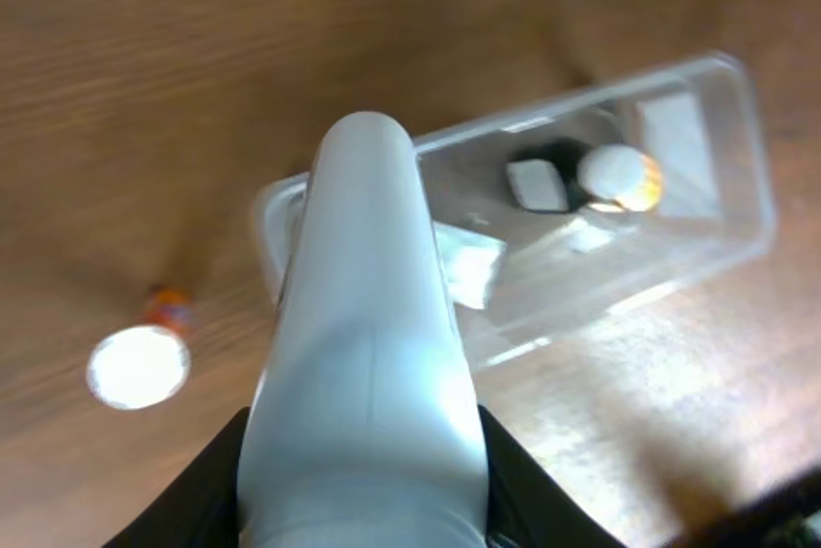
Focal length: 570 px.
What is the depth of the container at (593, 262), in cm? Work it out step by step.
Physical span ≈ 17.9 cm
Edges: (573, 93), (633, 305)
Apparent span = sqrt((633 - 573)^2 + (305 - 93)^2) = 220 px
Depth = focal length * physical span / apparent span = 570 * 17.9 / 220 = 46.4 cm
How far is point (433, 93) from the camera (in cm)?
40.9
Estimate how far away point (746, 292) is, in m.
0.495
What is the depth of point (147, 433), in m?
0.369
